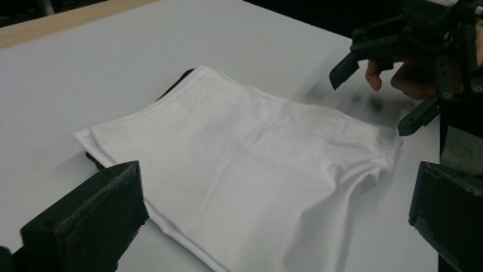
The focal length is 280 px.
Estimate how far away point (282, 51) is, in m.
0.435
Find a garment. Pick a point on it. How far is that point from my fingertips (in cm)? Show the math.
Where the fingertips would meet: pixel (277, 168), depth: about 11.2 cm
Garment: pixel (250, 172), depth: about 25.3 cm
Forward = object depth - fingertip depth = 25.3 - 11.2 = 14.1 cm
Right of the fingertips: about -1.1 cm
Down from the fingertips: about 1.2 cm
Straight-line distance = sqrt(forward^2 + right^2 + down^2) = sqrt(14.1^2 + (-1.1)^2 + 1.2^2) = 14.2 cm
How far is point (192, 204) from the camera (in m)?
0.217
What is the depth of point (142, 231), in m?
0.202
